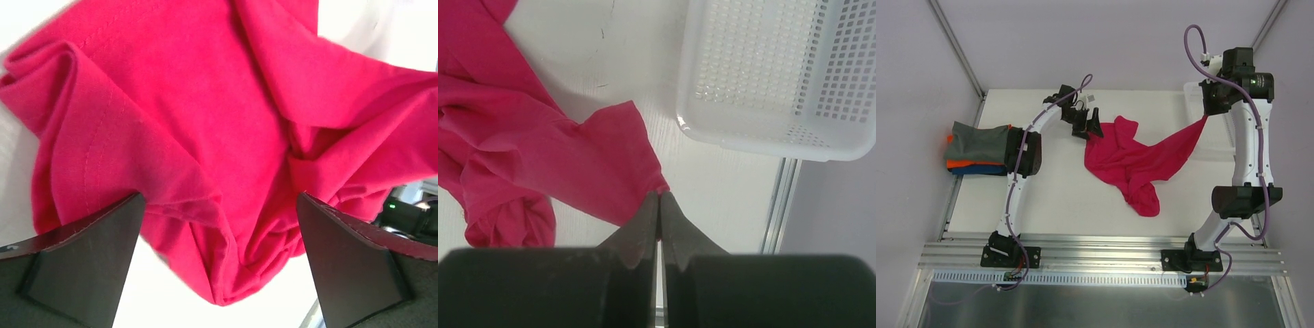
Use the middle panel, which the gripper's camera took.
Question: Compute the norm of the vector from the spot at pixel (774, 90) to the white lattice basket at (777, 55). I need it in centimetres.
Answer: 5.1 centimetres

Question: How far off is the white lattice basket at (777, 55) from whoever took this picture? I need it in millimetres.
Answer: 450 millimetres

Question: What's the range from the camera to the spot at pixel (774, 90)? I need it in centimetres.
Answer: 46.2 centimetres

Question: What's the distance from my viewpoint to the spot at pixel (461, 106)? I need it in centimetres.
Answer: 38.6 centimetres

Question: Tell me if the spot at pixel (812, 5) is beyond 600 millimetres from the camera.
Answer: No

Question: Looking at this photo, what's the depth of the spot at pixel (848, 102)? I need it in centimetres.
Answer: 41.1 centimetres

